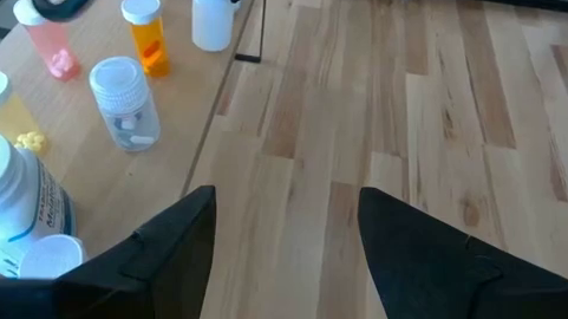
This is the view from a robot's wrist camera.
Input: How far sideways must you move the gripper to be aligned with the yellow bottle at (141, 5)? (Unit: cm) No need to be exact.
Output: 10 to the left
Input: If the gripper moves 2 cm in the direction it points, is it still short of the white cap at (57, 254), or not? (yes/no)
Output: Yes.
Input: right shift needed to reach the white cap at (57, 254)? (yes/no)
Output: No.
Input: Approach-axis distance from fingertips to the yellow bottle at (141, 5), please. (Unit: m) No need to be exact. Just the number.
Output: 0.19
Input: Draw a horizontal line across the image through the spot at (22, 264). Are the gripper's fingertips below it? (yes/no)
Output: No.
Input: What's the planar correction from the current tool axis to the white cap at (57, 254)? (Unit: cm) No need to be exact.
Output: 10 to the left; 5 down
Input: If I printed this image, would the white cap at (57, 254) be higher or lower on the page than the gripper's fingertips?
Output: Lower.
